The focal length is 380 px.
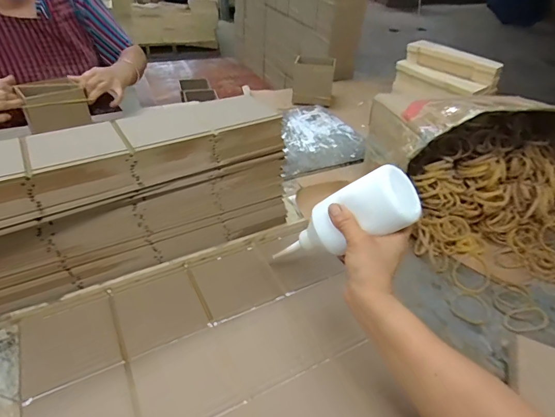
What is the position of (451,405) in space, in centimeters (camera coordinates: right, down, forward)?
(14.8, 16.8, 32.1)

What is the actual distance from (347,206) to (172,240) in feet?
0.890

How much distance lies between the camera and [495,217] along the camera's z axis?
0.630m

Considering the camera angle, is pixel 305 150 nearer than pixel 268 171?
No

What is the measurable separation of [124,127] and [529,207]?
62.9 centimetres

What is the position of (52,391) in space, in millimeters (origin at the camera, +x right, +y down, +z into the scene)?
(-250, 203, 420)

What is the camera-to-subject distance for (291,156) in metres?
0.837

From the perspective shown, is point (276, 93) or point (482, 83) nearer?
point (482, 83)

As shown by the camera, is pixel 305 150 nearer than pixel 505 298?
No

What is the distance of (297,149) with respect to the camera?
0.875 m

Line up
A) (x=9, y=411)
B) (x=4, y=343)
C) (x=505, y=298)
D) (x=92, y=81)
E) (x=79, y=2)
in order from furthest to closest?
(x=79, y=2)
(x=92, y=81)
(x=505, y=298)
(x=4, y=343)
(x=9, y=411)

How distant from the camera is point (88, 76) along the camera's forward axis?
0.835 meters

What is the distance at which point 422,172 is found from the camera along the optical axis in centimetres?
62.5

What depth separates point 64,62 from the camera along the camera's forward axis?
0.950 meters

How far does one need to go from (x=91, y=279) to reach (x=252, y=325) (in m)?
0.231

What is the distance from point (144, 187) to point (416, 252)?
16.71 inches

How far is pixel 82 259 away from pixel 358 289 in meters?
0.360

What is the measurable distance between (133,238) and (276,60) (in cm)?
129.1

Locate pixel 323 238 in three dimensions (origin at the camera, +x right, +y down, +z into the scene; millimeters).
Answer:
(55, 36, 452)

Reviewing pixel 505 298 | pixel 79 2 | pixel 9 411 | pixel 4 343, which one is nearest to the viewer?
pixel 9 411

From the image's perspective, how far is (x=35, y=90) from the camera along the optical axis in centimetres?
81.1

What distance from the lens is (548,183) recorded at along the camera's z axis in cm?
62.9

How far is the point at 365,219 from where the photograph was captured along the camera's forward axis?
0.417 m
